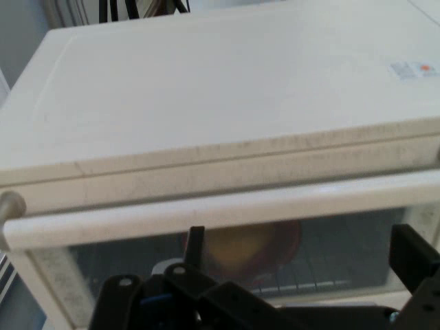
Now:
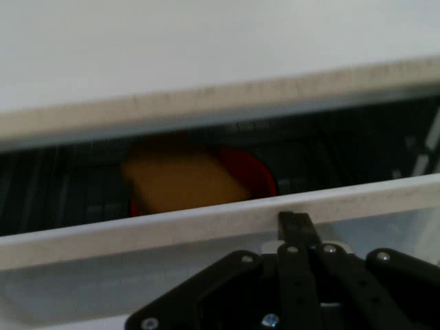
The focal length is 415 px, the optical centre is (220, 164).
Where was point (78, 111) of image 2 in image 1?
[159, 156]
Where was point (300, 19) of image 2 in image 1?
[310, 94]
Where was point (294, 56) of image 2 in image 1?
[305, 121]
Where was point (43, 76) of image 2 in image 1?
[135, 133]
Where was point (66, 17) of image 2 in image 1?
[146, 91]
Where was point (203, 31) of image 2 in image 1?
[242, 103]
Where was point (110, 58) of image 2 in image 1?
[179, 121]
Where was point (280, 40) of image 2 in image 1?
[295, 109]
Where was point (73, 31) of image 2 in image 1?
[152, 102]
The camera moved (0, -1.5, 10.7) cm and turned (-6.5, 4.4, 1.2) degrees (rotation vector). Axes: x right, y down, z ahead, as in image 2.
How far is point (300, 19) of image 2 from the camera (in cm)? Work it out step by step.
Same point in image 1: (310, 94)
Lens distortion: small
Corrected for the turn = (310, 94) rotated by (6.5, -4.4, -1.2) degrees = (277, 44)
Parallax in y = 44 - 19 = 25 px
Pixels from centre = 44 - 164 = -120 px
Depth = (focal length * move down - pixels from centre * move ahead) / parallax = (415 * (-1.5) - (-120) * 10.7) / 25 = (-622.5 - (-1284)) / 25 = 661.5 / 25 = 26.5 cm
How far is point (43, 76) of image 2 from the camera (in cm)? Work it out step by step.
Same point in image 1: (135, 133)
Lens distortion: small
Corrected for the turn = (135, 133) rotated by (6.5, -4.4, -1.2) degrees = (98, 86)
Parallax in x = 98 - 43 = 55 px
Pixels from centre = 98 - 220 = -122 px
Depth = (focal length * move right - pixels from centre * move ahead) / parallax = (415 * 0 - (-122) * 10.7) / 55 = (0 - (-1305.4)) / 55 = 1305.4 / 55 = 23.7 cm
